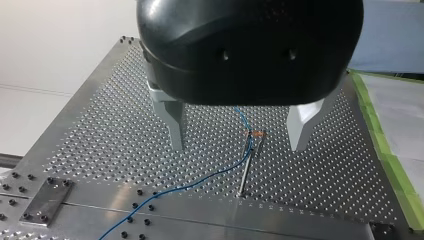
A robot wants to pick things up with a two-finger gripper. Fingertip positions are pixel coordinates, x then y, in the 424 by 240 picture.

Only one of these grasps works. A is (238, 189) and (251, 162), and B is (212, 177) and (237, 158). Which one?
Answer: A

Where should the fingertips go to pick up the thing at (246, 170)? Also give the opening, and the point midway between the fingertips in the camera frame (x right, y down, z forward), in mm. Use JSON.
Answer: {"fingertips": [[238, 173], [252, 177]], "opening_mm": 30, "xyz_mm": [59, 91, 599]}

